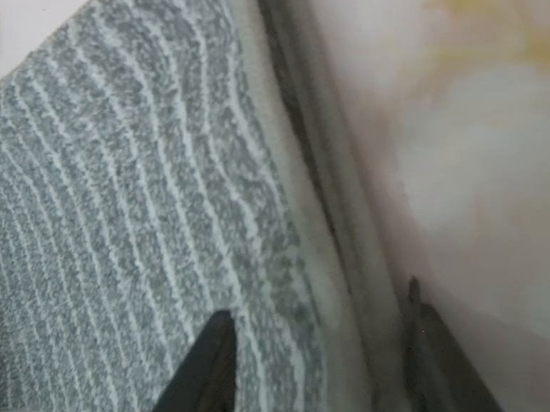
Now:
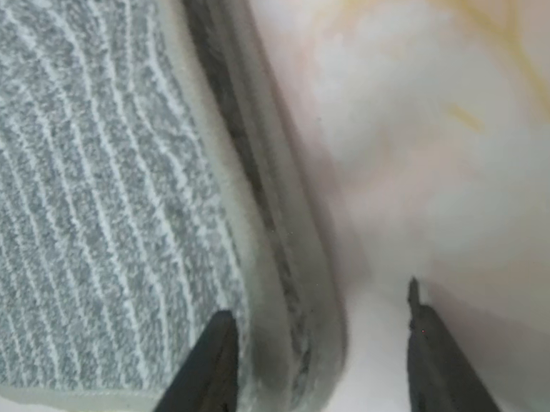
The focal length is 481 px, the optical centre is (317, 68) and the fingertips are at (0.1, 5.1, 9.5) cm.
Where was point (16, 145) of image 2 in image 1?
[81, 182]
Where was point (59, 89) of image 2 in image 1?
[126, 128]
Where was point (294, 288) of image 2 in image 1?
[372, 363]
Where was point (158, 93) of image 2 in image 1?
[237, 135]
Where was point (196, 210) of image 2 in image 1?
[264, 263]
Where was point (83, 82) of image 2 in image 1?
[151, 122]
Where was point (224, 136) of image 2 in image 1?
[307, 184]
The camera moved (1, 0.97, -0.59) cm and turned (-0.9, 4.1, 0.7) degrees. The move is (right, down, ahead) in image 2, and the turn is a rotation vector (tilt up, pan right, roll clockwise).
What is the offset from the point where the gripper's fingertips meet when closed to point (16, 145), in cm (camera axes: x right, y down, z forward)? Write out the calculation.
Match in image 1: (81, 182)
Lens distortion: small
With the camera's turn undone = (81, 182) rotated by (0.9, -4.1, -0.7) degrees = (39, 181)
Parallax in y = 181 - 145 = 36 px
Pixels from centre = 181 - 68 = 113 px
Depth = (focal length · move down - pixels from centre · move ahead) / parallax = (481 · 0.97 - 113 · (-0.59)) / 36 = (466.57 - (-66.67)) / 36 = 533.24 / 36 = 14.8 cm
Right of the camera ≈ -9.3 cm
Down from the camera ≈ 2.2 cm
From the fingertips = (right, down, depth) - fingertips = (-9.3, 2.2, 14.8) - (0.1, 5.1, 9.5) = (-9.4, -2.9, 5.3) cm
Between the fingers? no
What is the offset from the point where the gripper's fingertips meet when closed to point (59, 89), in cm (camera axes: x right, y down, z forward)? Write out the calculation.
Match in image 1: (126, 128)
Lens distortion: small
With the camera's turn undone = (126, 128) rotated by (0.9, -4.1, -0.7) degrees = (86, 125)
Parallax in y = 125 - 89 = 36 px
Pixels from centre = 125 - 68 = 57 px
Depth = (focal length · move down - pixels from centre · move ahead) / parallax = (481 · 0.97 - 57 · (-0.59)) / 36 = (466.57 - (-33.63)) / 36 = 500.2 / 36 = 13.9 cm
Right of the camera = (x - centre x) · depth / focal length = (59 - 317) · 13.9 / 481 = -7.5 cm
Down from the camera = (y - centre y) · depth / focal length = (89 - 68) · 13.9 / 481 = 0.6 cm
From the fingertips = (right, down, depth) - fingertips = (-7.5, 0.6, 13.9) - (0.1, 5.1, 9.5) = (-7.6, -4.5, 4.4) cm
Between the fingers? no
